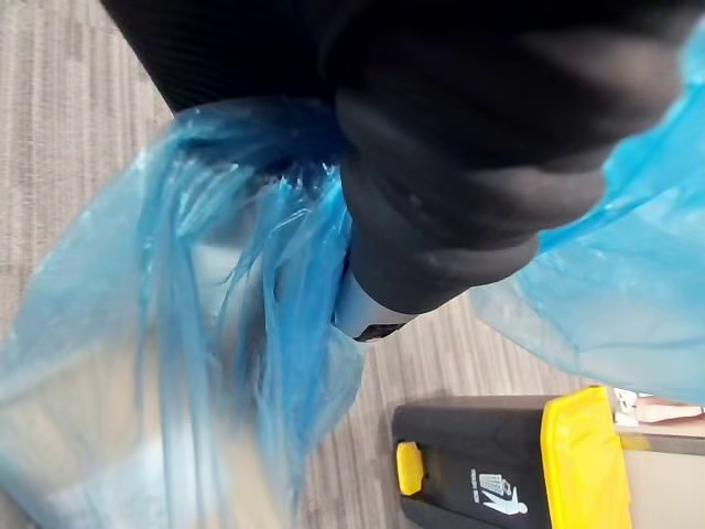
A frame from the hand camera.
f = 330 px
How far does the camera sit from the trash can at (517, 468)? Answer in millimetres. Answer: Approximately 635 mm
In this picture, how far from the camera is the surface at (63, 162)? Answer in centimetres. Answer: Approximately 54.9 cm
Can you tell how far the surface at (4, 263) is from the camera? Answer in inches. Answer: Approximately 18.8 in
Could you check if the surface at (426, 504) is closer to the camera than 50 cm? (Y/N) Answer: N
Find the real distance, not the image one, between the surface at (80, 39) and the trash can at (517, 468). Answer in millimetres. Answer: Approximately 1145 mm
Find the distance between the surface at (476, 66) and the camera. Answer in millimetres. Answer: Approximately 47 mm
